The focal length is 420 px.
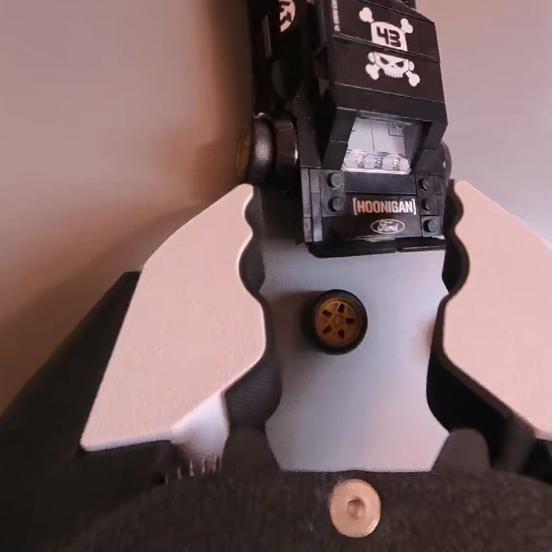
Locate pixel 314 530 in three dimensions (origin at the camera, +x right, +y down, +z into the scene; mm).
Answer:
(5, 28, 53)

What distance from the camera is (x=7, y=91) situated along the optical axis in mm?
170

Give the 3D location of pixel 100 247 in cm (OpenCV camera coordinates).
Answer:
(-6.1, -1.3, 16.8)

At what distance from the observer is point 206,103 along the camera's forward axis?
174mm

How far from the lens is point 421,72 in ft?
0.446

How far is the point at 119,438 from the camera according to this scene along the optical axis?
7.0 cm

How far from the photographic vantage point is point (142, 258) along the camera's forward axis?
0.554 ft

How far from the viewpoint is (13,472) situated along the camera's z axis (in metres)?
0.069

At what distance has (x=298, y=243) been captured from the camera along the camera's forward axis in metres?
0.173

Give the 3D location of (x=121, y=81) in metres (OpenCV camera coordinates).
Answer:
(-0.060, -0.080, 0.173)

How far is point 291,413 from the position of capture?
0.169 metres

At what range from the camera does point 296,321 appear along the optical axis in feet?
0.560
